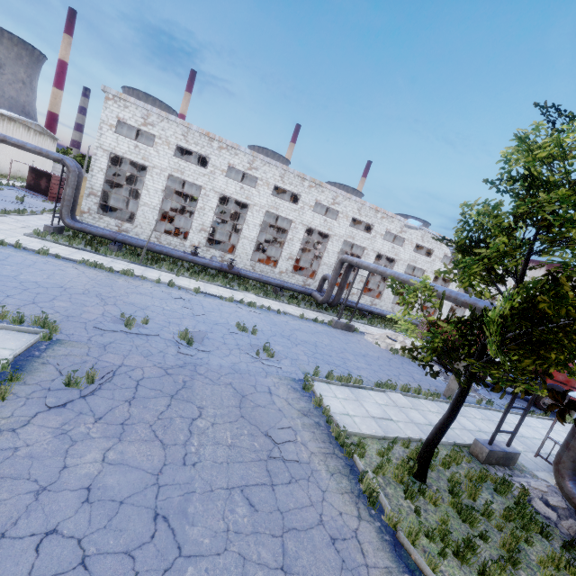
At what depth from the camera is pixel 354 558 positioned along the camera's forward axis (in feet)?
17.6

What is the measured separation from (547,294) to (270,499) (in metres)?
6.35

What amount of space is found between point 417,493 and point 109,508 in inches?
265

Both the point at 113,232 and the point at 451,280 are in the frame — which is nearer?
the point at 451,280

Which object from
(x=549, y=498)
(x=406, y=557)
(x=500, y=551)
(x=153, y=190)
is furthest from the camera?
(x=153, y=190)

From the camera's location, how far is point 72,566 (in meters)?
3.94

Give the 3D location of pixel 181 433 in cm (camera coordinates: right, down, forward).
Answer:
(-253, 345, 684)

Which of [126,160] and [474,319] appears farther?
[126,160]

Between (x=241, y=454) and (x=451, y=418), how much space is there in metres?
5.56

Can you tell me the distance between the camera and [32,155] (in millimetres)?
45688

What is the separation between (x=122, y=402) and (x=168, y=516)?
125 inches

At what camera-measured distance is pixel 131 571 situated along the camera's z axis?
13.4ft

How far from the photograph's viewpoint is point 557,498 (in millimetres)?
8703

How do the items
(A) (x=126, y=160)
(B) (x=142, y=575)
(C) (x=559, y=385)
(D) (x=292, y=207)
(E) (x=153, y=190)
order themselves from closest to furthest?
(B) (x=142, y=575), (C) (x=559, y=385), (E) (x=153, y=190), (D) (x=292, y=207), (A) (x=126, y=160)

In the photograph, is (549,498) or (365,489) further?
(549,498)

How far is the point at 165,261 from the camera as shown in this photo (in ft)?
77.0

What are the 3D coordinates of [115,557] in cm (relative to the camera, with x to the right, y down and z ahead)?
(-251, 392, 419)

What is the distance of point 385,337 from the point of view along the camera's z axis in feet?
70.8

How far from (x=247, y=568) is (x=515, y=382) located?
6.15 m

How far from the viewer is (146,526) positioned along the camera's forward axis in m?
4.71

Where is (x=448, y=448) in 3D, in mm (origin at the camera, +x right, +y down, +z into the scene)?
(5744, 5744, 10297)

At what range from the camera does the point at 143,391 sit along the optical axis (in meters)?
7.81

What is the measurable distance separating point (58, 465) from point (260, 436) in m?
4.28
